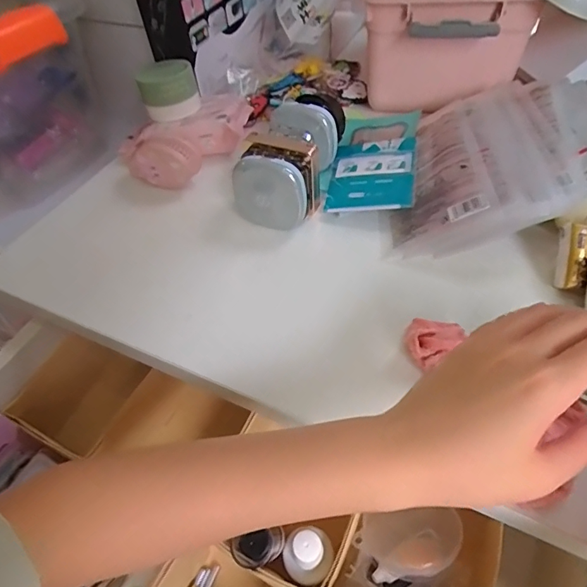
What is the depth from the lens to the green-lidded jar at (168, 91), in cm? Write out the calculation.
Edge pixels: (160, 61), (178, 120)
True size across the view ≈ 7.4 cm
Size in pixels = √((178 - 160)² + (120 - 61)²) = 62 px
Focal length ≈ 440 px
Distance = focal length · true size / size in pixels = 440 · 7.4 / 62 = 52.5 cm
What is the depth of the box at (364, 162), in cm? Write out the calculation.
Edge pixels: (371, 117), (371, 210)
True size across the view ≈ 10.5 cm
Size in pixels = 210 - 117 = 93 px
Distance = focal length · true size / size in pixels = 440 · 10.5 / 93 = 49.7 cm
